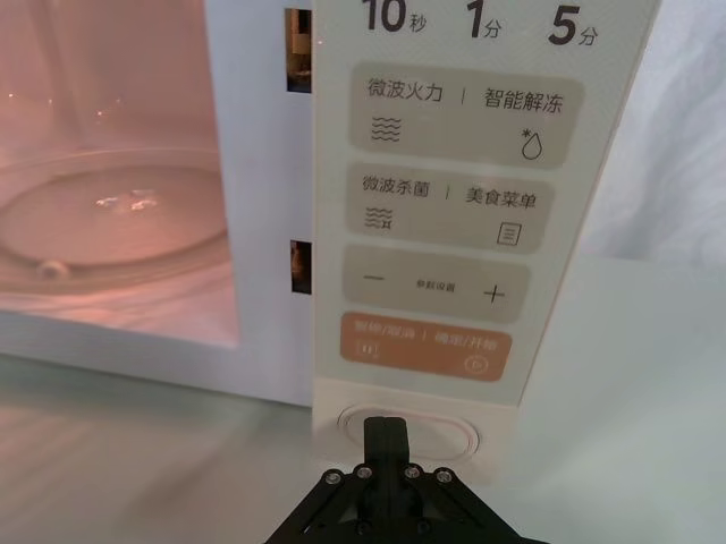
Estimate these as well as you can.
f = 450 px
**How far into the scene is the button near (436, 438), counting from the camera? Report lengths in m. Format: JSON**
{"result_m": 0.180}

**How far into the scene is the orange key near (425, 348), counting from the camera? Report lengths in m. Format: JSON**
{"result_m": 0.156}

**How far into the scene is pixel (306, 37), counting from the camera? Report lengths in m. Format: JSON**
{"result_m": 0.117}

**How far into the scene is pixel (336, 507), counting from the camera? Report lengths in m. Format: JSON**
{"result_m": 0.128}

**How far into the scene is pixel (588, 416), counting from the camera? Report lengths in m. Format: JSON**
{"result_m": 0.249}

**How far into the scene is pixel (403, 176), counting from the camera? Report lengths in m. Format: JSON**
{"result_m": 0.126}

